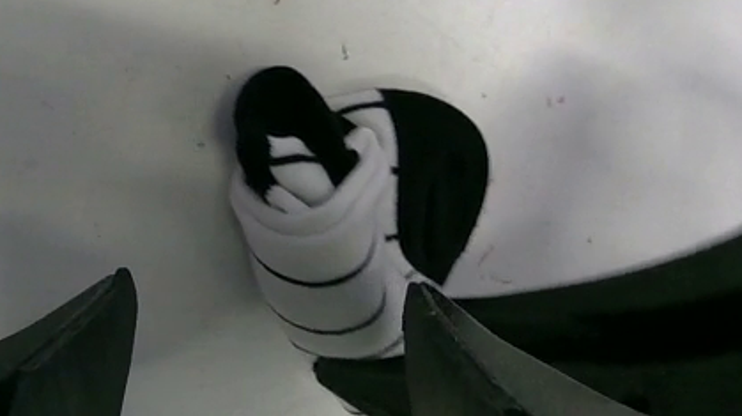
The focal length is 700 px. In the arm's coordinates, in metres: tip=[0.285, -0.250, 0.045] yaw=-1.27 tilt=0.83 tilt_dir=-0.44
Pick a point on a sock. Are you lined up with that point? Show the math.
Sock: pixel (356, 193)
Going straight down, the gripper lands at: (193, 247)
Error right in the image ≈ 0.024 m
Error up in the image ≈ 0.019 m
Image right, in the arm's axes = (cos(yaw), sin(yaw)) = (cos(-1.27), sin(-1.27)) = (0.296, -0.955)
Image up, in the arm's axes = (-sin(yaw), cos(yaw)) = (0.955, 0.296)
Move = error right * image right + error up * image up = 0.024 * (0.296, -0.955) + 0.019 * (0.955, 0.296) = (0.025, -0.017) m
Goal = tip + move = (0.285, -0.250) + (0.025, -0.017) = (0.310, -0.267) m
Length of the move = sqrt(0.025^2 + (-0.017)^2) = 0.030 m
Lined up (within 0.02 m)? 0.030 >= 0.02, so no
